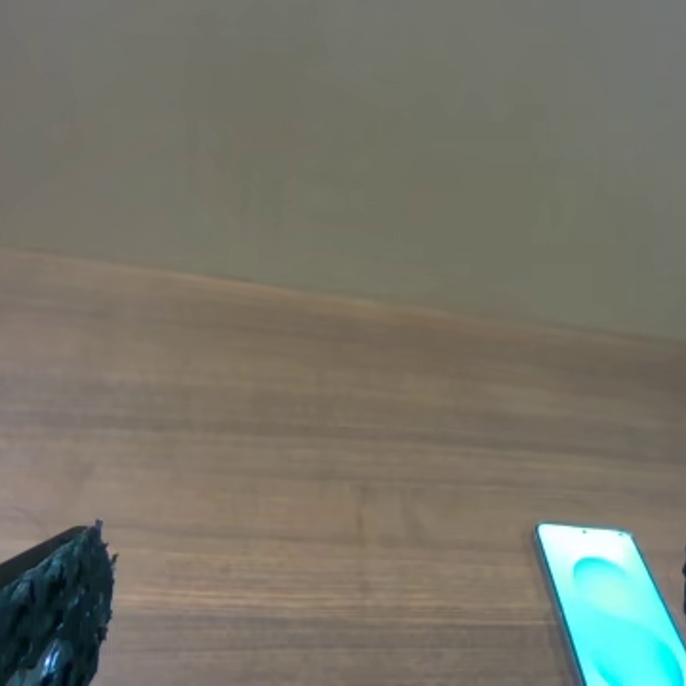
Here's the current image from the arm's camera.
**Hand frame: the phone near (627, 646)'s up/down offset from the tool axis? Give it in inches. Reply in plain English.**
For the arm to point straight at the phone near (627, 646), its up/down shift in the gripper's own frame is 8.9 inches down.

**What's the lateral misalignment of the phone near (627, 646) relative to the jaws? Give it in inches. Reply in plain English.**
The off-center distance of the phone near (627, 646) from the gripper centerline is 4.7 inches right.

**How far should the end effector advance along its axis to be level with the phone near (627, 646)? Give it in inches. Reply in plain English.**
In the gripper's forward direction, the gap from the tips to the phone near (627, 646) measures 6.3 inches.

